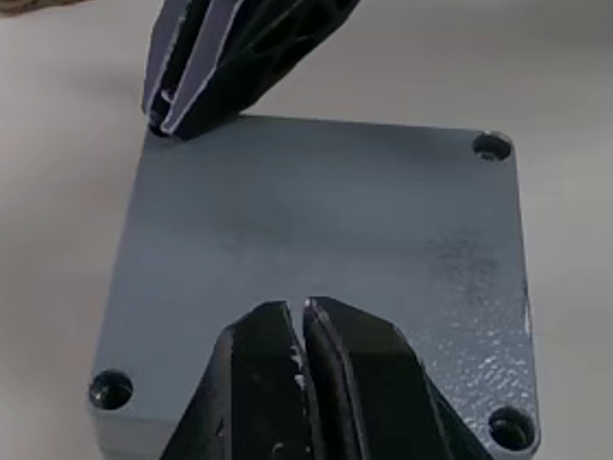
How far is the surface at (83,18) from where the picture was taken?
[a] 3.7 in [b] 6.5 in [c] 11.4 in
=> c
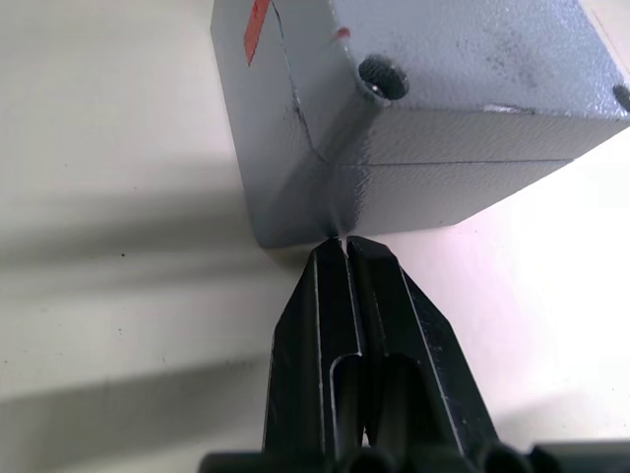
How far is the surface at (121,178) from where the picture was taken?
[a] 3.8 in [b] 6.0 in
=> a
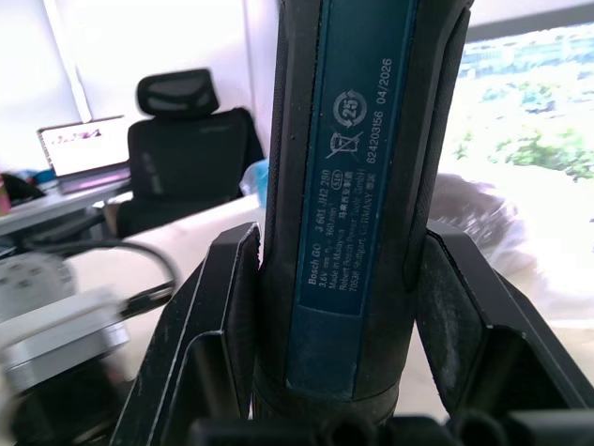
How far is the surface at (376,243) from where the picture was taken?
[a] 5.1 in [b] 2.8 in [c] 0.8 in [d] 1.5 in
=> b
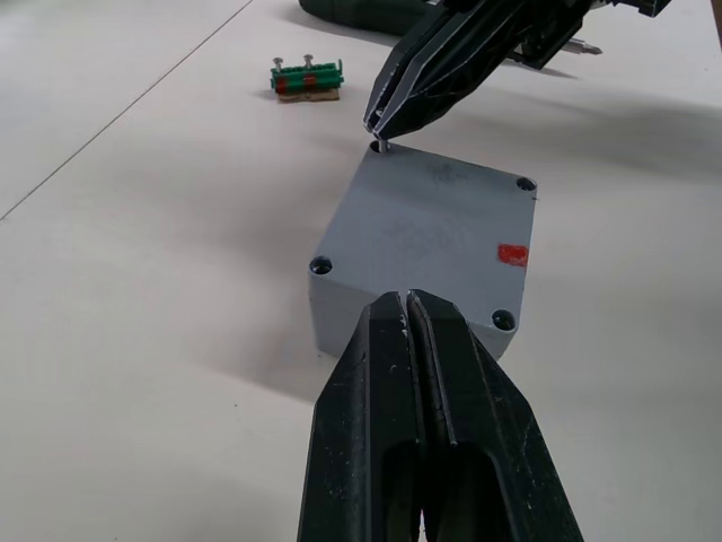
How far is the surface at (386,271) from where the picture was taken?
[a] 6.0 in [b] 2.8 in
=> a
